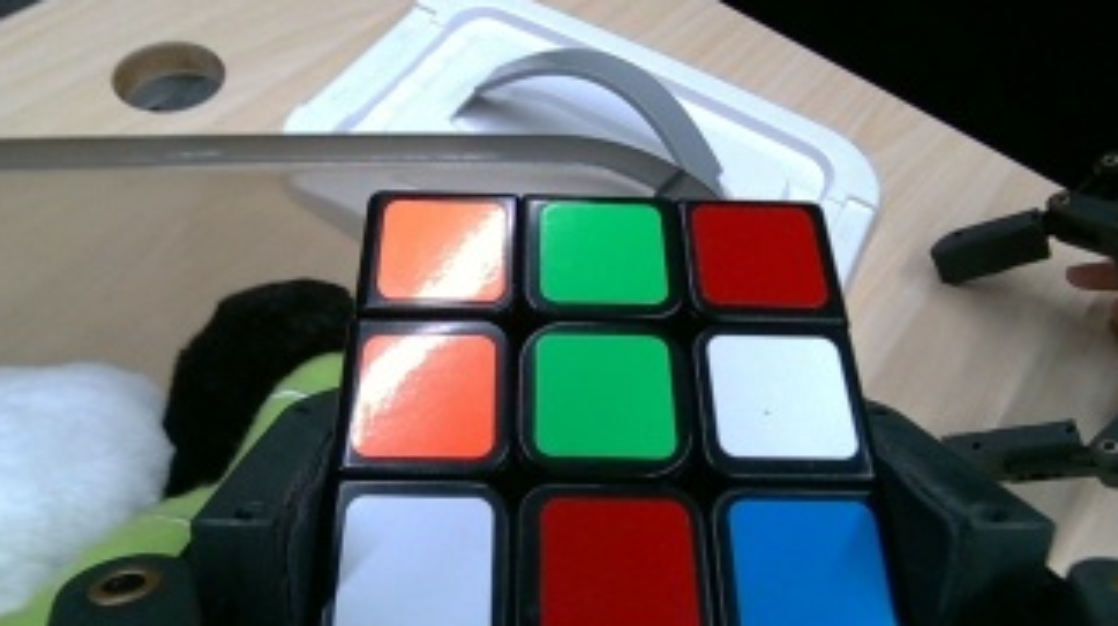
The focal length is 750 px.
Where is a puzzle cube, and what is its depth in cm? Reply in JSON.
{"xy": [610, 420], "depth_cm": 8.5}
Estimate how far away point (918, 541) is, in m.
0.075
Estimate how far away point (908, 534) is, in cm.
7.7
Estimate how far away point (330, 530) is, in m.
0.080
